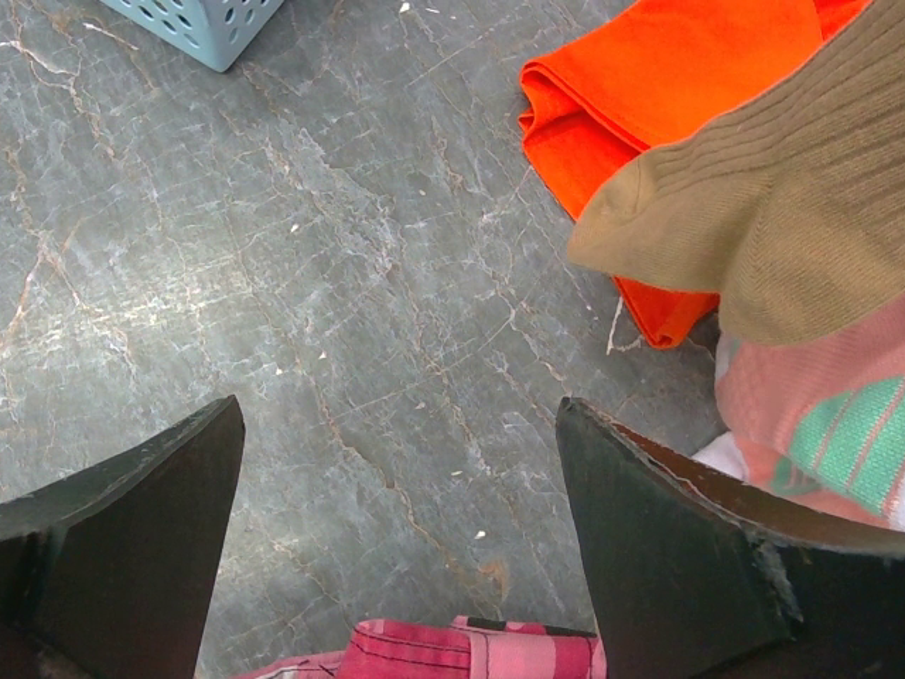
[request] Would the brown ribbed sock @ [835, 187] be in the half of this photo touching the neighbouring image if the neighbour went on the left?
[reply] no
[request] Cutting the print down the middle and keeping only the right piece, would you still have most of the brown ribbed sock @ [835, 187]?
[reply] yes
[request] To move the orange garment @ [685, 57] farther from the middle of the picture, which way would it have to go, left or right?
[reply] right
